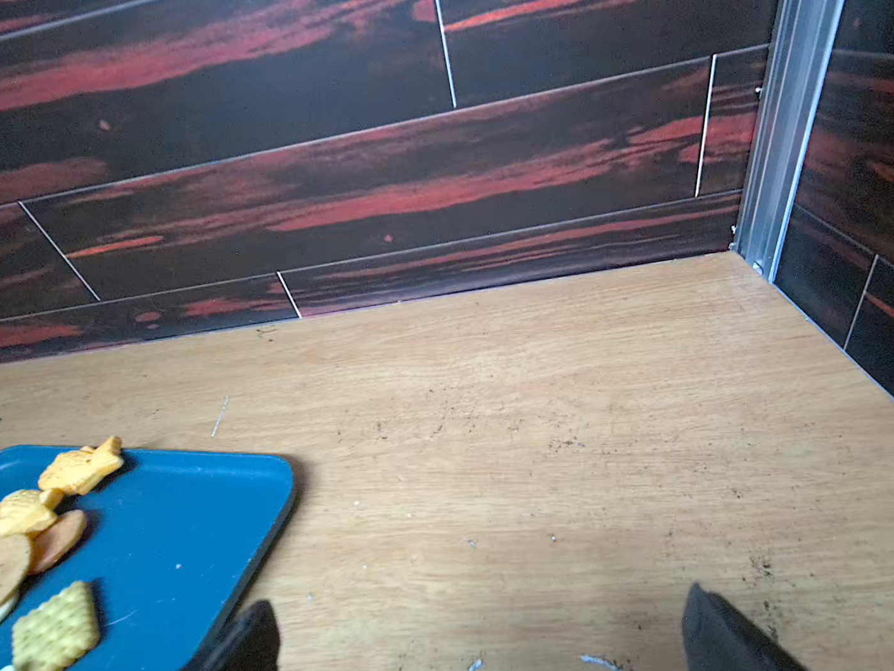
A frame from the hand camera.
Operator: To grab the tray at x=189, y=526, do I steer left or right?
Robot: My answer: left.
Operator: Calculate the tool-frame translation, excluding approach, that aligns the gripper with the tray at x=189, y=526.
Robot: It's 0.182 metres left and 0.109 metres down.
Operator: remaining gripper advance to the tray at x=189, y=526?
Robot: About 0.135 metres, forward only.
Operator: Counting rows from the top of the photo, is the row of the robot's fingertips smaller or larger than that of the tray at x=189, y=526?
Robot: The row number is larger for the robot's fingertips.
